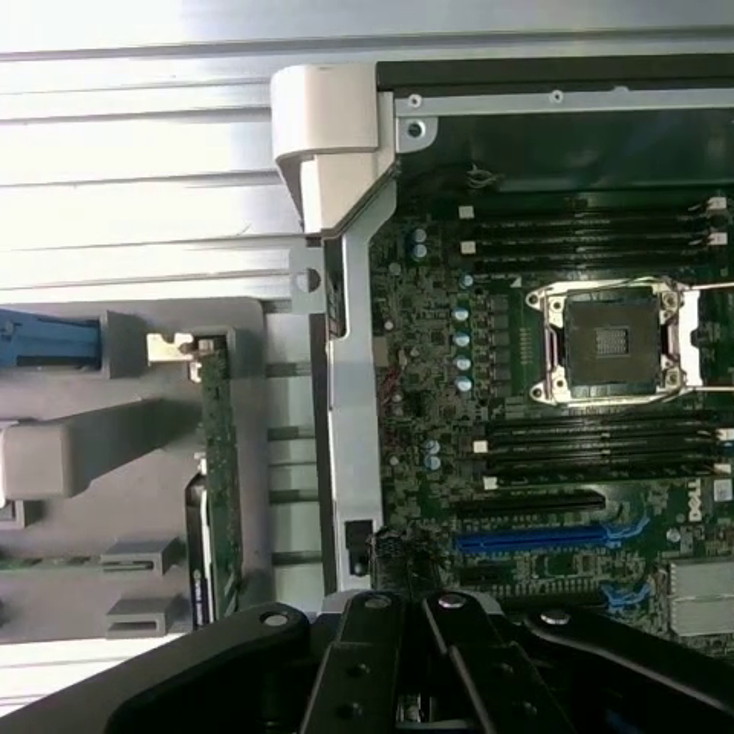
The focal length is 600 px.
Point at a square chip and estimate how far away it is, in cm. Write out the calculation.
Position in the image: (610, 324)
Edges: (612, 289), (612, 384)
Size in the image = 384 - 289 = 95 px
Physical size ≈ 5.7 cm
Depth = focal length × physical size / size in the image = 600 × 5.7 / 95 = 36.0 cm
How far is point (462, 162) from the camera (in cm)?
28.2
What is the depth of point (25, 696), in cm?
37.9
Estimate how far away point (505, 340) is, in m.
0.35
